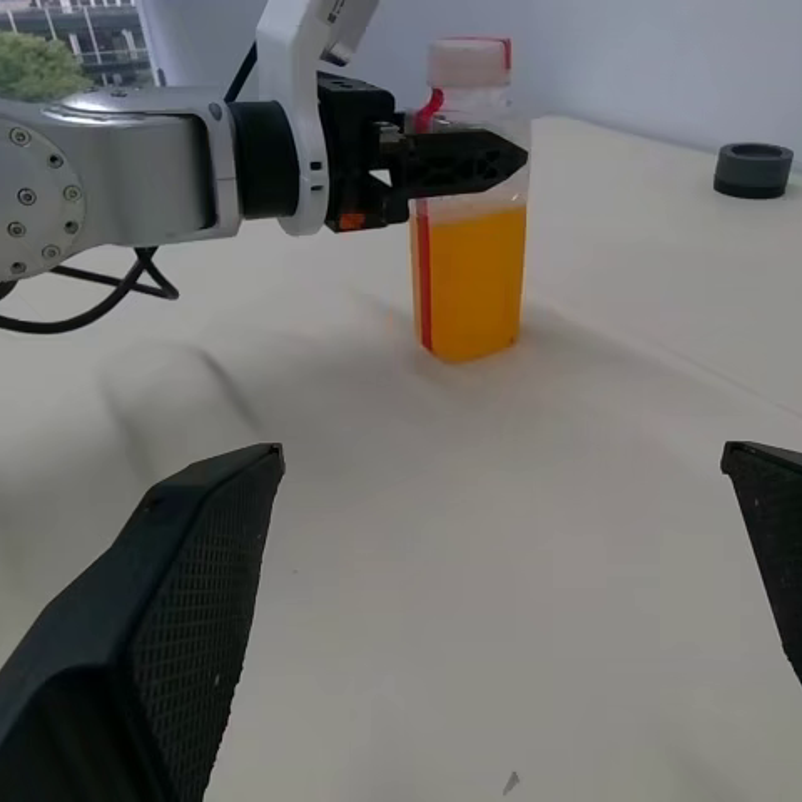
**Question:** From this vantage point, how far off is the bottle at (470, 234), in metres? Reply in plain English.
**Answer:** From where the picture was taken, the bottle at (470, 234) is about 0.339 m away.

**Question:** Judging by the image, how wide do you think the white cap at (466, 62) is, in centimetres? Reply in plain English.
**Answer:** A gripper closing on the white cap at (466, 62) needs an opening of about 2.3 cm.

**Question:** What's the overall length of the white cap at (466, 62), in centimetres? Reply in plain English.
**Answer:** End to end, the white cap at (466, 62) spans about 3.9 cm.

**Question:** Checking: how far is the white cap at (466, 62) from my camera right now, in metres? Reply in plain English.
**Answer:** The range from the camera to the white cap at (466, 62) is 0.301 m.

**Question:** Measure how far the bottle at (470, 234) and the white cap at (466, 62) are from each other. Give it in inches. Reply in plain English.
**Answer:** The distance of the bottle at (470, 234) from the white cap at (466, 62) is about 3.1 in.

